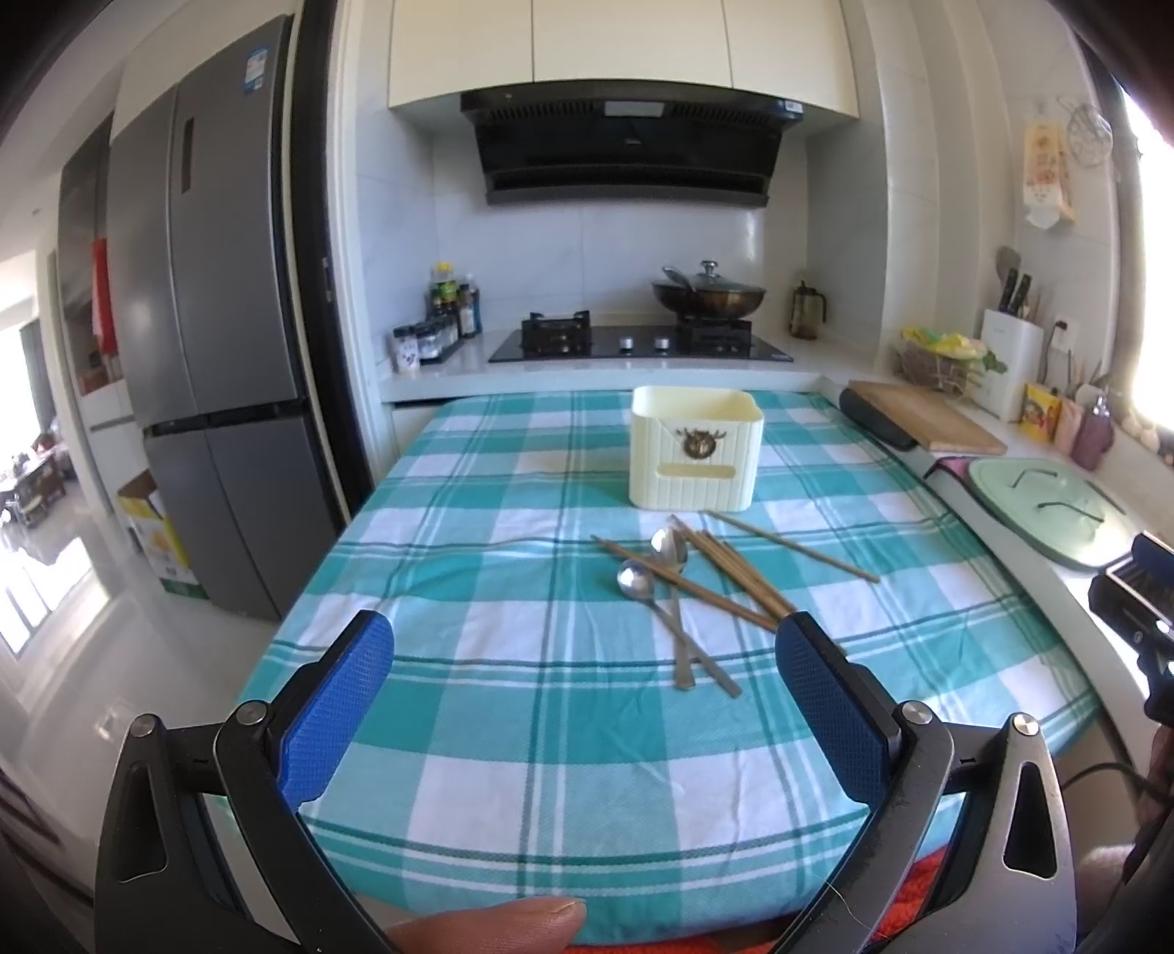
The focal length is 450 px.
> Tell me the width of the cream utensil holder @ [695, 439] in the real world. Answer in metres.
Approx. 0.156m
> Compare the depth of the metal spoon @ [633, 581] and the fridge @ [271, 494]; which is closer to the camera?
The metal spoon
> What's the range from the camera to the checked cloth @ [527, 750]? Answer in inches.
Approx. 11.5in
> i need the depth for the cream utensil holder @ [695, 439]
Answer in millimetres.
Approx. 515mm
